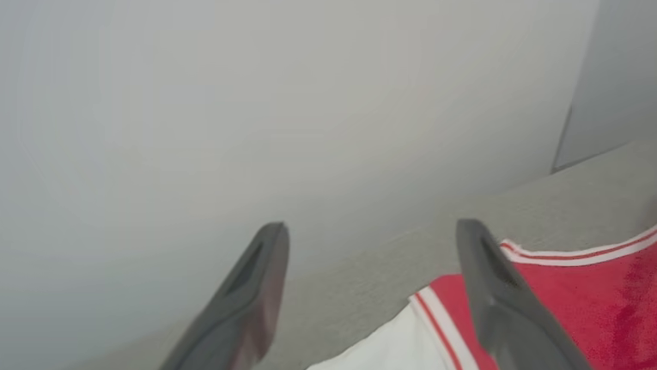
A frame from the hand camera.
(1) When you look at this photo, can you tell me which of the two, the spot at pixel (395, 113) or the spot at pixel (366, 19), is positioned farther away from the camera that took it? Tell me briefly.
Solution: The spot at pixel (395, 113), I'd say.
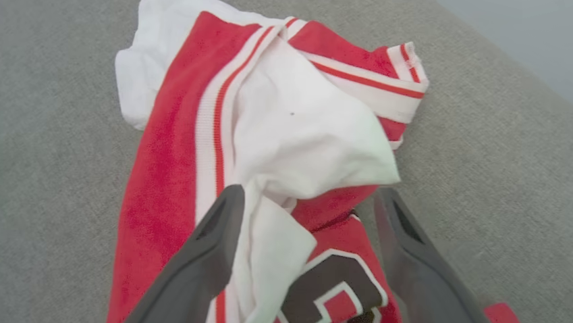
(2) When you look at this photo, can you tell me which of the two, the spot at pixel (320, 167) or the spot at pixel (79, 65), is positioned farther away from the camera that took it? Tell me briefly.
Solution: The spot at pixel (79, 65), I'd say.
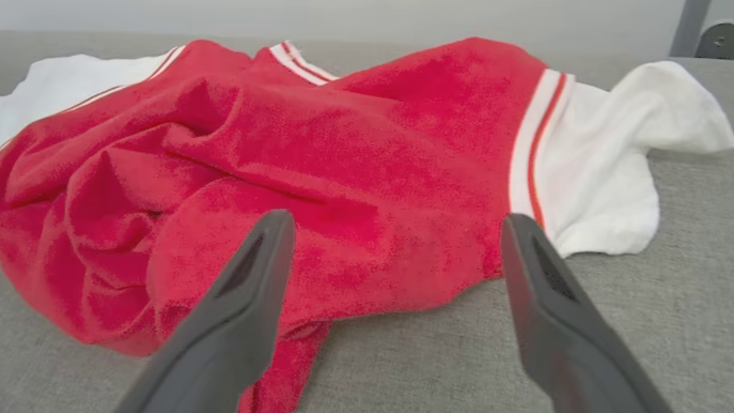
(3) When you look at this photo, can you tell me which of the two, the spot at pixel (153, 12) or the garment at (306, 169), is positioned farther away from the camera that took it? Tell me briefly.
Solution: The spot at pixel (153, 12), I'd say.
